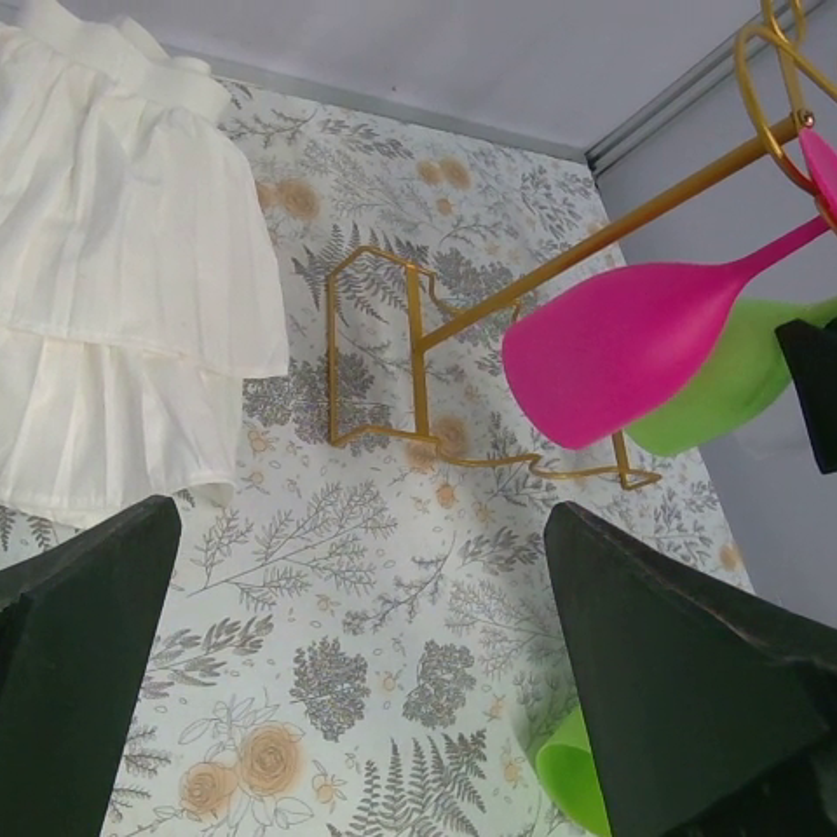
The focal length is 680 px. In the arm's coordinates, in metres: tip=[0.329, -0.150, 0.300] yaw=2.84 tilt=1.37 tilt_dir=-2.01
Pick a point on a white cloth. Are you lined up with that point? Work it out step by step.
White cloth: pixel (58, 225)
Spot straight below the gripper: (70, 654)
Gap right in the image ≈ -0.060 m
Gap up in the image ≈ 0.232 m
Image right, in the arm's axes = (cos(yaw), sin(yaw)) = (cos(2.84), sin(2.84)) = (-0.955, 0.297)
Image up, in the arm's axes = (-sin(yaw), cos(yaw)) = (-0.297, -0.955)
Move = gap right · image right + gap up · image up = -0.060 · (-0.955, 0.297) + 0.232 · (-0.297, -0.955) = (-0.012, -0.239) m
New position = tip + move = (0.329, -0.150) + (-0.012, -0.239) = (0.317, -0.389) m
Distance to move = √((-0.012)² + (-0.239)²) = 0.239 m
Lined up (within 0.02 m)? 0.239 ≥ 0.02, so no
